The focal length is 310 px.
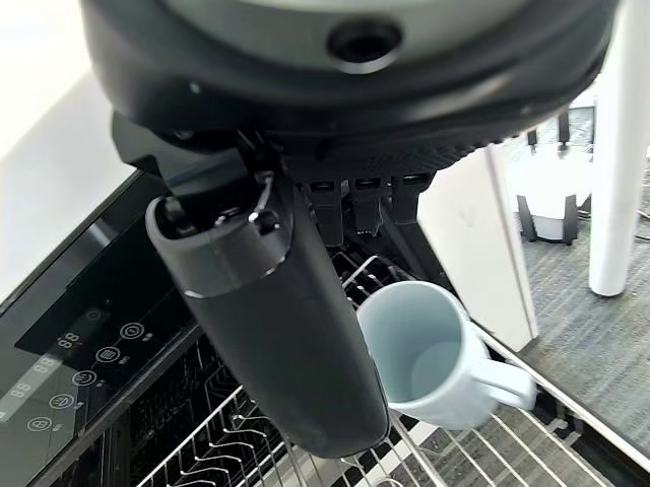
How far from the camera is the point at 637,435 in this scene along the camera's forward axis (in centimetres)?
46.5

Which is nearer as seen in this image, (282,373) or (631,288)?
(282,373)

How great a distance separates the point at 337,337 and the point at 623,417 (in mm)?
688

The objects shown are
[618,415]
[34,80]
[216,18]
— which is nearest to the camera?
[216,18]

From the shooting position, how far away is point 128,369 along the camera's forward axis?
0.677 ft

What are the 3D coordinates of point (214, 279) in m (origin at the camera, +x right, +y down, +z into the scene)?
(-0.020, 0.005, 0.055)

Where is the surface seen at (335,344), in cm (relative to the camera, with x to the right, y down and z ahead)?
(0.2, 2.0, 6.7)

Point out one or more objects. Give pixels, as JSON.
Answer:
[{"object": "mug", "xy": [436, 353]}]

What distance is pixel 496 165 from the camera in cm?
28.3

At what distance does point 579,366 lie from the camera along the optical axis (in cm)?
55.7

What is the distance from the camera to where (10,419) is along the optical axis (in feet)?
0.608

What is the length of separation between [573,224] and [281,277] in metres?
0.808

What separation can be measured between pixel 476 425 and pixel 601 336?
553 millimetres

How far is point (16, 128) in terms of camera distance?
10.9 centimetres

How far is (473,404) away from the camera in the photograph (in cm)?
18.0

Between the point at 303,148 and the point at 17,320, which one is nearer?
the point at 303,148

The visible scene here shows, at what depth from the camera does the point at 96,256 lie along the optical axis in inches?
6.26

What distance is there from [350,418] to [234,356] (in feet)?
0.119
